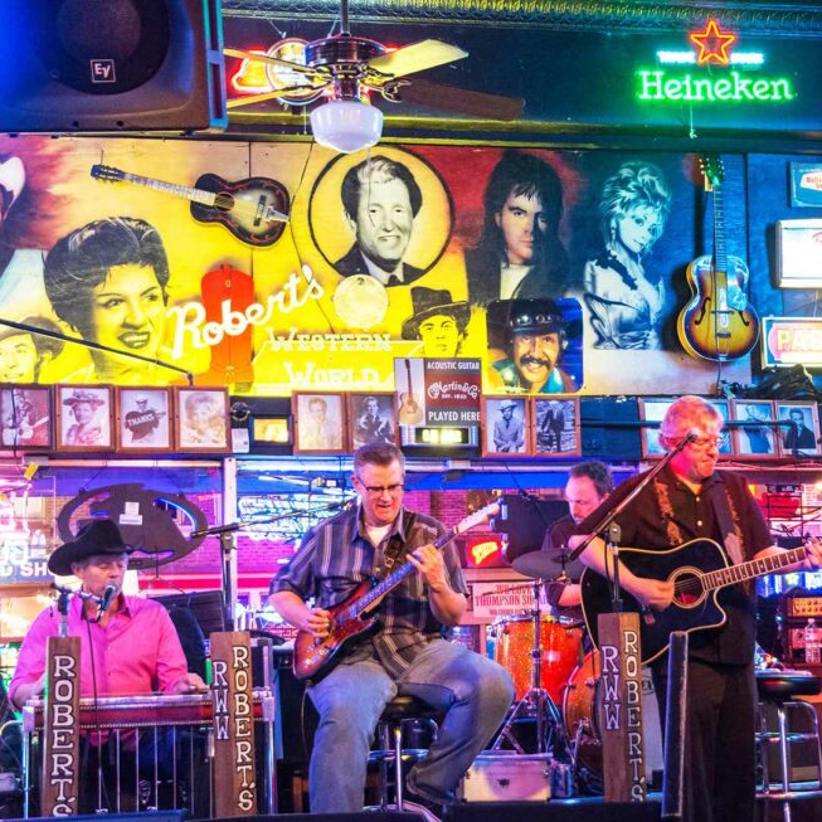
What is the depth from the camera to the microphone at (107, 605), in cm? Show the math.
Edge pixels: (119, 588), (96, 618)
Physical size across the line of sight: about 16.0 cm
Apparent size = sqrt((119 - 96)^2 + (618 - 588)^2) = 38 px
Focal length: about 1450 px
Depth = focal length * physical size / apparent size = 1450 * 16.0 / 38 = 610.5 cm
